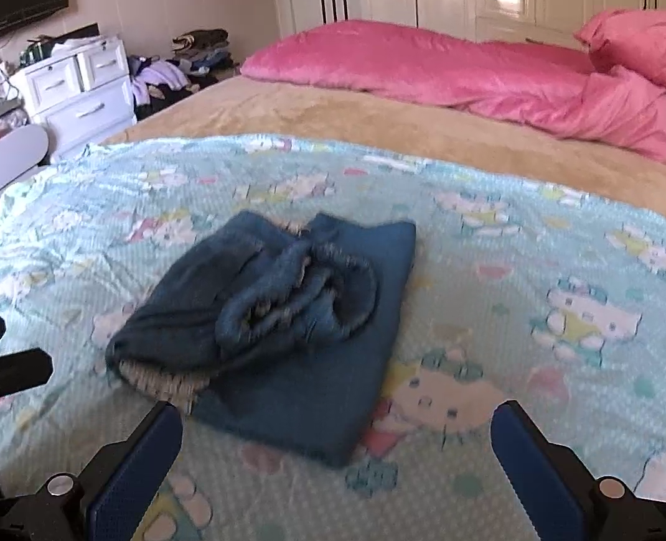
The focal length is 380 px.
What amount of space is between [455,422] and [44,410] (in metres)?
0.314

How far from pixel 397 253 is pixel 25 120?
169.2 cm

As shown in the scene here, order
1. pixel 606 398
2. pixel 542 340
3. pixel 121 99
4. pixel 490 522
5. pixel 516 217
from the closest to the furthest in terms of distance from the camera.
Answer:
pixel 490 522, pixel 606 398, pixel 542 340, pixel 516 217, pixel 121 99

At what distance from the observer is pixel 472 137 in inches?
24.94

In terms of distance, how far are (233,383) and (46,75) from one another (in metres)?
1.734

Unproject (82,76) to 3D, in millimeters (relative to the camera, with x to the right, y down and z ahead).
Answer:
(-1115, -904, 1293)

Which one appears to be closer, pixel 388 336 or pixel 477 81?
pixel 388 336

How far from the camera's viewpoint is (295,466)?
0.204 m

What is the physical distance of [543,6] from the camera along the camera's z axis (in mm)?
1761

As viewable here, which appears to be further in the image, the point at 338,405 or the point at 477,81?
the point at 477,81

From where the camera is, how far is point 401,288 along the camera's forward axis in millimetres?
296

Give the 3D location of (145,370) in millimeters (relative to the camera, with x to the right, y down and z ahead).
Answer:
(-129, 66, 235)

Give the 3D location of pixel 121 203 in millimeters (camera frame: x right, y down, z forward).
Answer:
(-326, -110, 523)

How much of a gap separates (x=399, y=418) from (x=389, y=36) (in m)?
1.242

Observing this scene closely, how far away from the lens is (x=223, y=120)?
0.819 metres

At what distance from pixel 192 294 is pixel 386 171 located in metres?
0.342

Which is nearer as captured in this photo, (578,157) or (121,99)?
(578,157)

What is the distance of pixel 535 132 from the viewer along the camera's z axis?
2.249 feet

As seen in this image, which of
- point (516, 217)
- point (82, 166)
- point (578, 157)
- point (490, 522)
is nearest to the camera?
point (490, 522)

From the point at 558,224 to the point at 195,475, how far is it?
0.434 meters

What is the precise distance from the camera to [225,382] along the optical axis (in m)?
0.234

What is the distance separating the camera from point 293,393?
226mm

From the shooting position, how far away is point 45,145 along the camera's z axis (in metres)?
1.197
